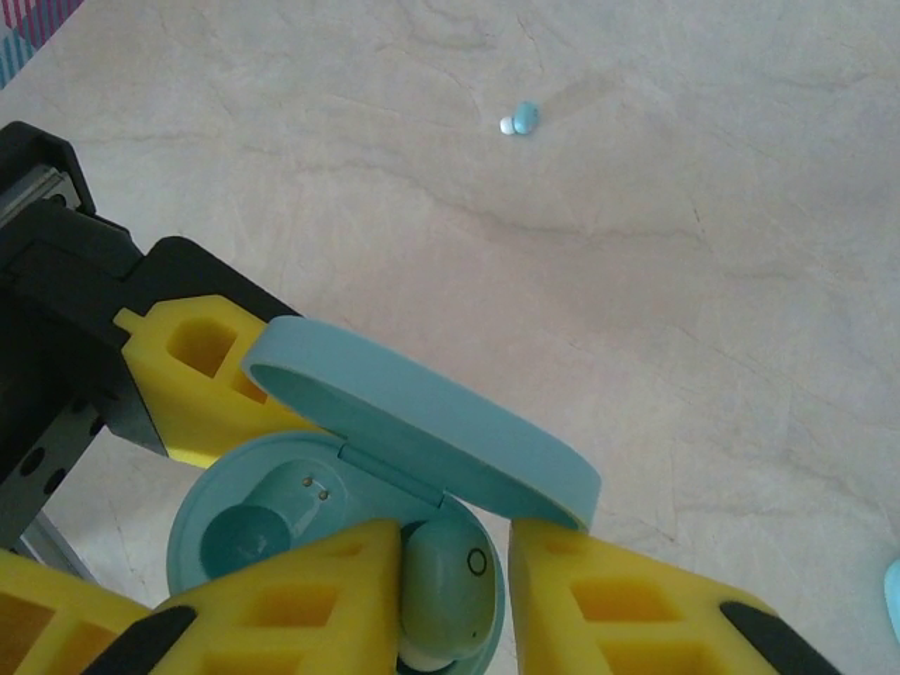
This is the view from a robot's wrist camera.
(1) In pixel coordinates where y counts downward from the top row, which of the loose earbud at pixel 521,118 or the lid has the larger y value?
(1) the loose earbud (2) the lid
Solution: 2
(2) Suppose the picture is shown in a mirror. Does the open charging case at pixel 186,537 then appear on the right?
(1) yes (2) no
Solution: 1
